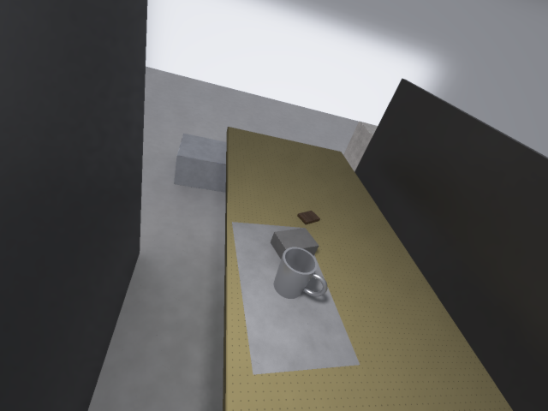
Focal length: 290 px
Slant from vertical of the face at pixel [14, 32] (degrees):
0°
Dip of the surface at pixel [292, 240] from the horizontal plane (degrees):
0°
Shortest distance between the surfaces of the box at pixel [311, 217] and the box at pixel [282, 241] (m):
0.066 metres
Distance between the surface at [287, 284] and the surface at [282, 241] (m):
0.134 metres
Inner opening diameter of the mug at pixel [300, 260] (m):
0.065 metres
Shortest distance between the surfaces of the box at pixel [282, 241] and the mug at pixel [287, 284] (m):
0.036 metres
